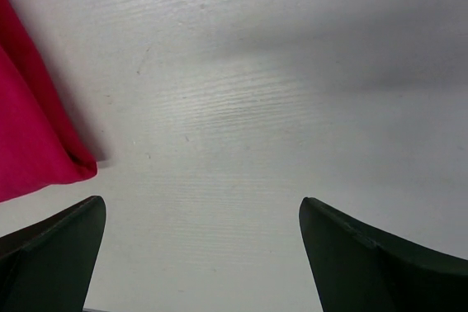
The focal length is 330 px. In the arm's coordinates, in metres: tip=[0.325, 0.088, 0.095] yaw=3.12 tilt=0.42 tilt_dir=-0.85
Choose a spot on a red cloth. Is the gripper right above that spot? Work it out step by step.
Red cloth: pixel (10, 144)
Going straight down, the gripper lands at: (235, 117)
Offset right in the picture ~ -0.174 m
Offset up in the picture ~ -0.034 m
Picture right, in the arm's axes = (cos(yaw), sin(yaw)) = (cos(3.12), sin(3.12)) = (-1.000, 0.022)
Picture up, in the arm's axes = (-sin(yaw), cos(yaw)) = (-0.022, -1.000)
Move = offset right * picture right + offset up * picture up = -0.174 * (-1.000, 0.022) + (-0.034) * (-0.022, -1.000) = (0.175, 0.030) m
Goal = tip + move = (0.325, 0.088) + (0.175, 0.030) = (0.500, 0.118) m
Distance to move = sqrt(0.175**2 + 0.030**2) = 0.178 m
Lined up (within 0.02 m)? 0.178 >= 0.02, so no
